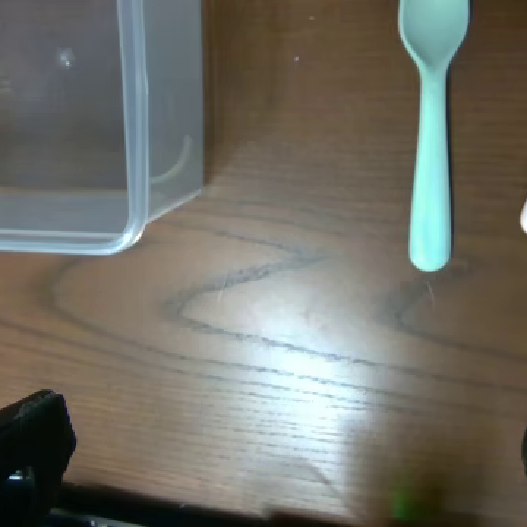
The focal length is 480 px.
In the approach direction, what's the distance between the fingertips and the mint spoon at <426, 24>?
0.182 meters
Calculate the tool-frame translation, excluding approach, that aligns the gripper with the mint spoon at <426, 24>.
0.064 meters to the right; 0.081 meters up
